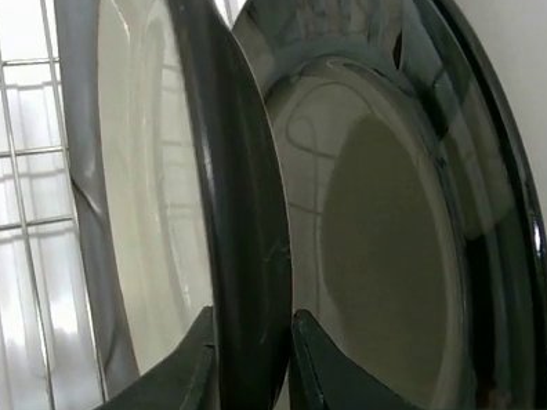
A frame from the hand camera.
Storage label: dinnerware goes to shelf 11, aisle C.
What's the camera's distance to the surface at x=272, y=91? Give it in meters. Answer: 0.207 m
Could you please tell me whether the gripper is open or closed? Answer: The gripper looks closed around the dark rim between its fingers.
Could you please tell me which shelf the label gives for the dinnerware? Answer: The label says the dinnerware goes to shelf 11.
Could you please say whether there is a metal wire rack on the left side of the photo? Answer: Yes, there is.
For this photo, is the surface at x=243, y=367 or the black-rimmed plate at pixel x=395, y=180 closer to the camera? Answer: the surface at x=243, y=367
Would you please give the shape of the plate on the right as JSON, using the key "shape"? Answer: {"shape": "round"}
